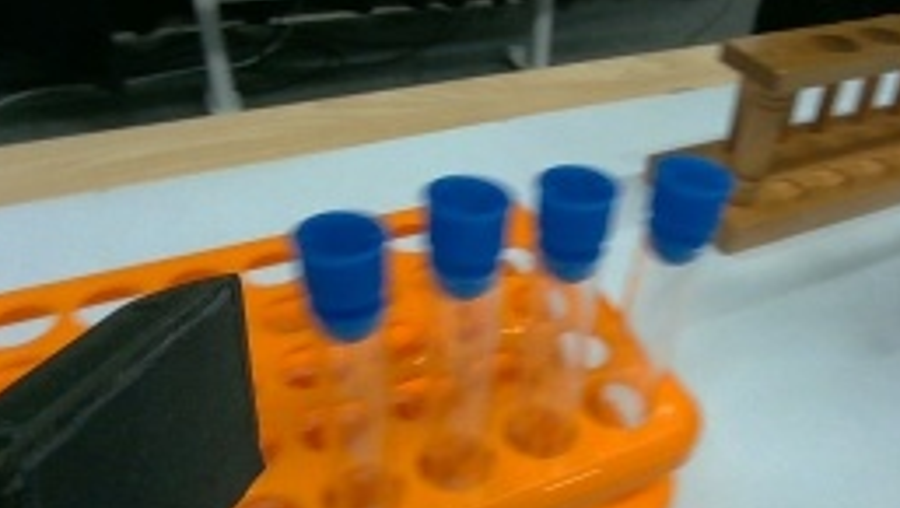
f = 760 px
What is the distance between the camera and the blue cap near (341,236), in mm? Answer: About 130 mm from the camera.
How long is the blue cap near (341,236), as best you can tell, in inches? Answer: Probably 0.9 in.
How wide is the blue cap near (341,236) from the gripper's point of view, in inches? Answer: 0.5 in, roughly.
